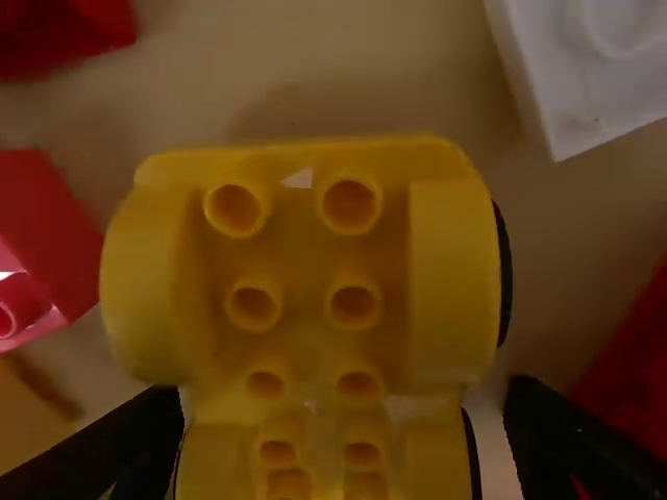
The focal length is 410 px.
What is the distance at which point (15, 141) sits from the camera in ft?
0.273

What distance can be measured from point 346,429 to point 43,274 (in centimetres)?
6.2

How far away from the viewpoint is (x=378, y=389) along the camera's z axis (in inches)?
2.45

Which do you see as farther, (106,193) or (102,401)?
(102,401)

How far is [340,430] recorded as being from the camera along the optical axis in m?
0.072

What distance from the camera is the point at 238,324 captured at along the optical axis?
6.3 centimetres

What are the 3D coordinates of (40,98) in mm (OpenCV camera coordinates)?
(-60, -31, 79)

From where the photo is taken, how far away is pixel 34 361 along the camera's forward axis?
107mm

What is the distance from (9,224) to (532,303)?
0.337ft

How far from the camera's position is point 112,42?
0.227 ft

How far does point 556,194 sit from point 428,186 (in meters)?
0.038

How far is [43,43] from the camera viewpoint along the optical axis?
6.8 cm

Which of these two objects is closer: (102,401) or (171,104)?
(171,104)

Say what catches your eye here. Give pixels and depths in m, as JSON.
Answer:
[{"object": "pink-red brick", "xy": [52, 241], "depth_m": 0.078}, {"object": "white brick", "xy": [584, 74], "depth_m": 0.060}]

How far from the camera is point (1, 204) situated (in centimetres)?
7.1

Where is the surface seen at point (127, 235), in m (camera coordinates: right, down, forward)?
(-0.030, -0.002, 0.056)

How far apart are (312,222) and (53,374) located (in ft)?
0.313

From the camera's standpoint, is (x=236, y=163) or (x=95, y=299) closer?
(x=236, y=163)
